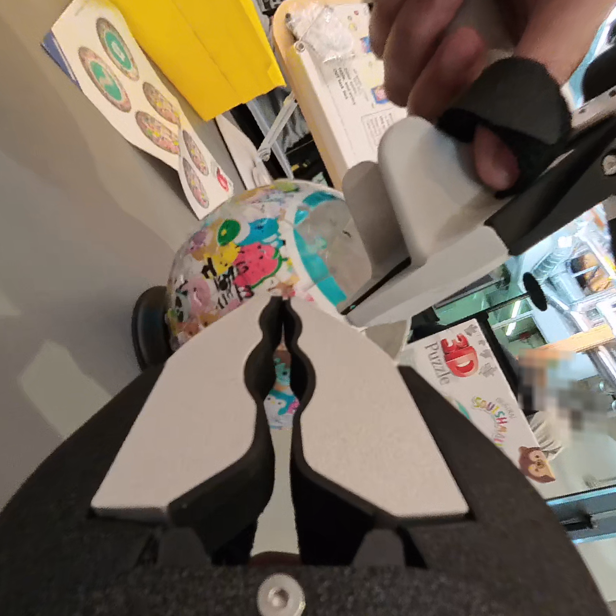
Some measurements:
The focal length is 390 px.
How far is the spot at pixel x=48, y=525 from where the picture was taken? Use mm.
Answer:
That's 56 millimetres.
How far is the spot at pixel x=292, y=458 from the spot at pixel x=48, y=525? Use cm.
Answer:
Roughly 4.2 centimetres in a straight line.
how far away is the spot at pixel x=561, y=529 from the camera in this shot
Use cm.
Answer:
Roughly 6.2 centimetres from the viewpoint.
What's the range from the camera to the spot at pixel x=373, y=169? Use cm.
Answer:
17.0 centimetres from the camera.
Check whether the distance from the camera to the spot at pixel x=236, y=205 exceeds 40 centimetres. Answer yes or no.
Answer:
No.
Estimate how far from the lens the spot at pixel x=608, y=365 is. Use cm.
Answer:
Somewhere near 461.3 centimetres.
